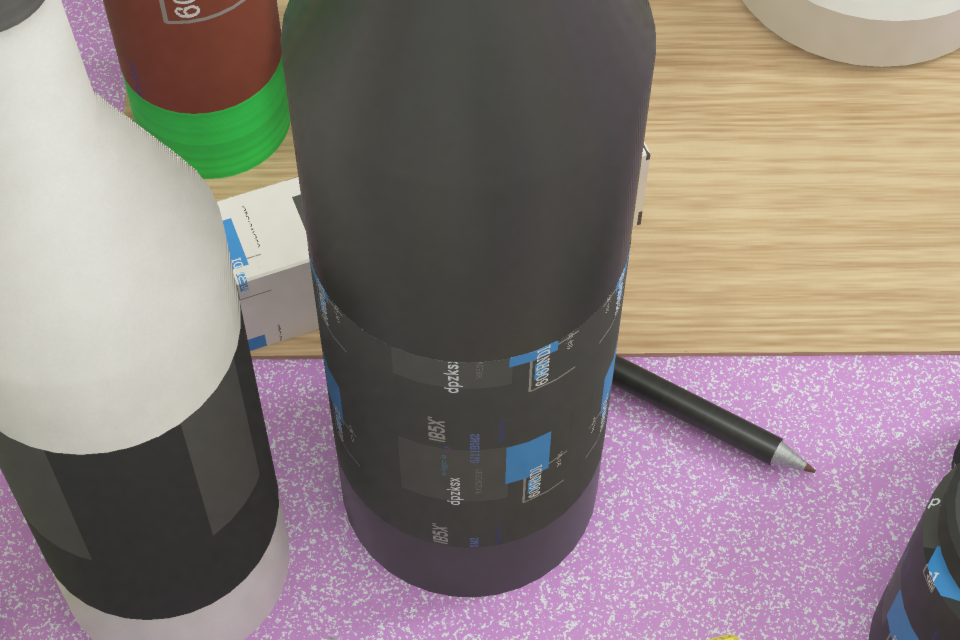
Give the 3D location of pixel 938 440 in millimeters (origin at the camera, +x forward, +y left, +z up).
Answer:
(629, -160, -42)

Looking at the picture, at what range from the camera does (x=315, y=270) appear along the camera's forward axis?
1.568 ft

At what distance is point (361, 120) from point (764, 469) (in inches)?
10.78

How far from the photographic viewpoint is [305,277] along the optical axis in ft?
2.026

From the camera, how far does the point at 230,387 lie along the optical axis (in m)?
0.476

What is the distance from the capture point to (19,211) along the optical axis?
1.308 ft

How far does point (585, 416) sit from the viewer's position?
524 millimetres

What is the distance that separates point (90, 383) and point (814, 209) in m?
0.336

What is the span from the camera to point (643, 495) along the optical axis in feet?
2.026

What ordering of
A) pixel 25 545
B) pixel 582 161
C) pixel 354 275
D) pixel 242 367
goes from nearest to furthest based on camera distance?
pixel 582 161 → pixel 354 275 → pixel 242 367 → pixel 25 545

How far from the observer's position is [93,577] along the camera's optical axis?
52.8 cm

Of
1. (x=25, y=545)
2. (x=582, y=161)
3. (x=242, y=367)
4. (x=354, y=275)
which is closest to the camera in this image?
(x=582, y=161)

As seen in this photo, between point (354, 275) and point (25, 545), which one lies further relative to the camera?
point (25, 545)

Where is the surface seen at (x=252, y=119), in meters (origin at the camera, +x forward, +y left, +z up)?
(0.663, 0.084, 0.074)

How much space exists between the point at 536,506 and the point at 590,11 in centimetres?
20.0

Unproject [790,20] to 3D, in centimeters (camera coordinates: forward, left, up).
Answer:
(70.5, -12.1, 11.7)

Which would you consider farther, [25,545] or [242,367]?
[25,545]

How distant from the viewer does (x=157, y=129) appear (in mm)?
665

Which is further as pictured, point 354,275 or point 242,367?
point 242,367

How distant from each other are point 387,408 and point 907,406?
22.3 cm

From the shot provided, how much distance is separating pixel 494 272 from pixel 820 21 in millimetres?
312

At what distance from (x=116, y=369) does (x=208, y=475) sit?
7.3 centimetres

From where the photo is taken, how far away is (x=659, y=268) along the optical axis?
0.663 m
